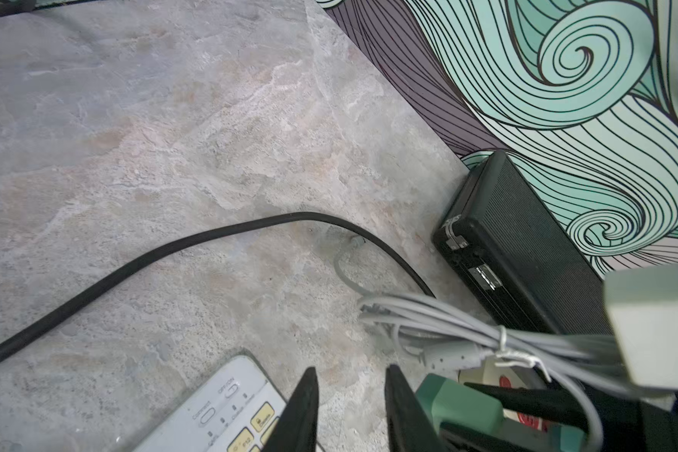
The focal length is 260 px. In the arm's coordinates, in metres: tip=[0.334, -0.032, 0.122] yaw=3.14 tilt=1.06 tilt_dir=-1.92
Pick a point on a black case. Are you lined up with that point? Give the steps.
Black case: pixel (500, 239)
Going straight down, the gripper lands at: (269, 374)
Error right in the image: about 0.229 m
Error up in the image: about 0.127 m
Image right, in the arm's axes = (cos(yaw), sin(yaw)) = (cos(3.14), sin(3.14)) = (-1.000, 0.002)
Image up, in the arm's axes = (-sin(yaw), cos(yaw)) = (-0.002, -1.000)
Move = error right * image right + error up * image up = 0.229 * (-1.000, 0.002) + 0.127 * (-0.002, -1.000) = (-0.229, -0.127) m
Goal = tip + move = (0.334, -0.032) + (-0.229, -0.127) = (0.105, -0.159) m
Length of the move = sqrt((-0.229)^2 + (-0.127)^2) = 0.262 m
Lined up (within 0.02 m)? 0.262 >= 0.02, so no
